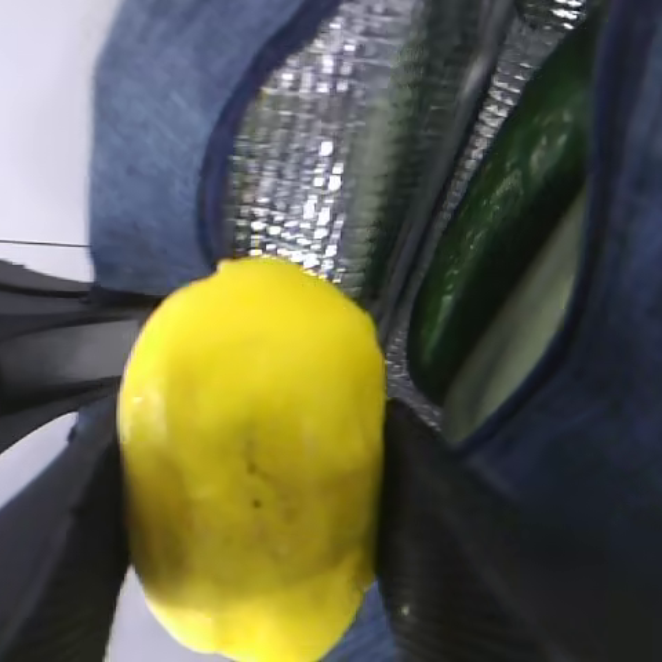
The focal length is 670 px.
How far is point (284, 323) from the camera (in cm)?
9.7
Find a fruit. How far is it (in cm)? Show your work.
Pixel: (251, 454)
Edges: (122, 459), (384, 459)
Apparent size = 384 - 122 = 262 px
True size ≈ 4.0 cm
Distance from the camera = focal length * true size / apparent size = 670 * 4.0 / 262 = 10.2 cm
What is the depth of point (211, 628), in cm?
10.1
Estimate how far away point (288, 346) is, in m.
0.095
